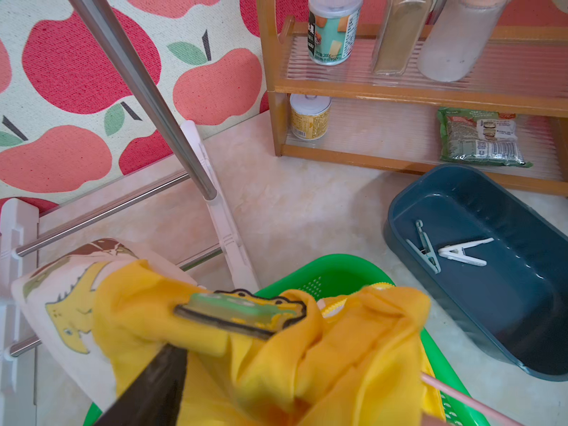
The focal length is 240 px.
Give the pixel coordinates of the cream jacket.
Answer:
(53, 295)

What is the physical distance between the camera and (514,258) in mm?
380

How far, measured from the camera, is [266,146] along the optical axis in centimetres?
49.0

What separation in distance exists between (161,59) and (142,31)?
0.142 feet

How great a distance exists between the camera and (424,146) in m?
0.466

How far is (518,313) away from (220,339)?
44.4 cm

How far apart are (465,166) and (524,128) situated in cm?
17.5

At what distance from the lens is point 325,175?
0.455 meters

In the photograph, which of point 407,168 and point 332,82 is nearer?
point 332,82

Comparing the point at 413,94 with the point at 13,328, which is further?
the point at 13,328

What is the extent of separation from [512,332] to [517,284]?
6.4cm

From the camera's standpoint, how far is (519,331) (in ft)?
1.133

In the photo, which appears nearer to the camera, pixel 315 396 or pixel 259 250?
pixel 315 396

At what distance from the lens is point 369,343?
0.077 m

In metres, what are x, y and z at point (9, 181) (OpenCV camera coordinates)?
(-0.508, -0.055, 0.398)

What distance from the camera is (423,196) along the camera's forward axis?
0.420 meters

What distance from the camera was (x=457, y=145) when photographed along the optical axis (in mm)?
424

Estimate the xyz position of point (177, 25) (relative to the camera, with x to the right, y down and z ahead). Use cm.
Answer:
(-16.8, -27.5, 35.6)
